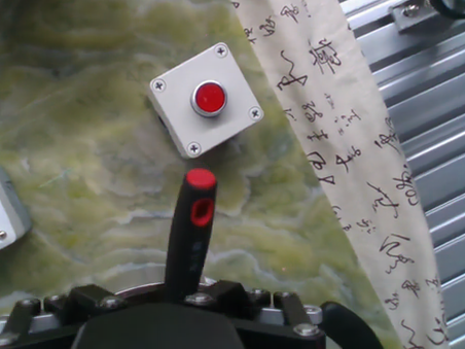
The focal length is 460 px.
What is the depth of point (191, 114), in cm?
38.5
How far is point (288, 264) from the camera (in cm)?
47.7
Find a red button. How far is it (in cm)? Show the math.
Pixel: (210, 93)
Edge pixels: (210, 82), (210, 114)
Size in pixels = 114 - 82 = 32 px
Physical size ≈ 2.5 cm
Distance from the camera = focal length · physical size / size in pixels = 460 · 2.5 / 32 = 35.9 cm
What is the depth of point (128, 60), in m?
0.461
